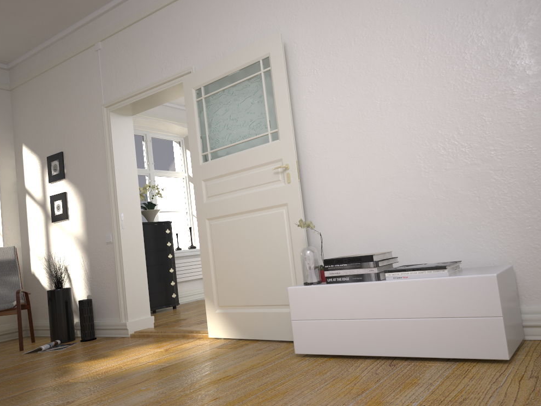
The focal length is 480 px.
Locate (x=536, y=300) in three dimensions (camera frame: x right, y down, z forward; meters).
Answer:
(1.46, 0.53, 2.59)

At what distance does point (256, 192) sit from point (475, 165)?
5.02ft

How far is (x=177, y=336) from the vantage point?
4.23m

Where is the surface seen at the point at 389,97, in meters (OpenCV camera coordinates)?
(0.77, -0.68, 3.10)

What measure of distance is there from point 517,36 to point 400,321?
67.5 inches

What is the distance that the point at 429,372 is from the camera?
2.25 metres

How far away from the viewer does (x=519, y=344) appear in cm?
243

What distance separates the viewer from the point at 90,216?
16.4 feet

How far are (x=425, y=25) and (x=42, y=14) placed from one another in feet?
12.4

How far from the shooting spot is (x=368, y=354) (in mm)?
2608

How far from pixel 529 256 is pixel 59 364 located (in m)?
3.31

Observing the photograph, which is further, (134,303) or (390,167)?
(134,303)

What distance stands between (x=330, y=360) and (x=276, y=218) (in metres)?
1.11

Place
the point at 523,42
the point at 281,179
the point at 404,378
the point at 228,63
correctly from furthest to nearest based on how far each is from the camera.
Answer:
the point at 228,63, the point at 281,179, the point at 523,42, the point at 404,378

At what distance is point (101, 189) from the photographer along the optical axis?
4881 millimetres

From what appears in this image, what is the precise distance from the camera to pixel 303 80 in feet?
11.4

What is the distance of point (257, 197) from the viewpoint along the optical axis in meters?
3.56

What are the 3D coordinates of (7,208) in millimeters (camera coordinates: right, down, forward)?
(-3030, 60, 5715)

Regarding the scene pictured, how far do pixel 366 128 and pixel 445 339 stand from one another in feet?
4.78

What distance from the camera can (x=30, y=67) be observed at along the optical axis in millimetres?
5682

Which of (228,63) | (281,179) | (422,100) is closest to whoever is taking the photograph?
(422,100)

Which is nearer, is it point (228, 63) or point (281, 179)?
point (281, 179)

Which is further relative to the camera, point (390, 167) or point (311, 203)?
point (311, 203)
